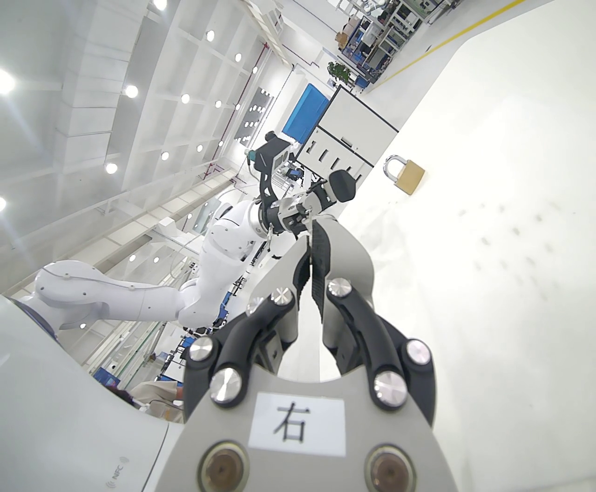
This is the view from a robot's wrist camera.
1. Point to a padlock, then give the depth in cm. Write n/a for anything that's not in the picture.
(405, 173), 32.8 cm
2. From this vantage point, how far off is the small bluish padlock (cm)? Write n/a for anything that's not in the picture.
n/a
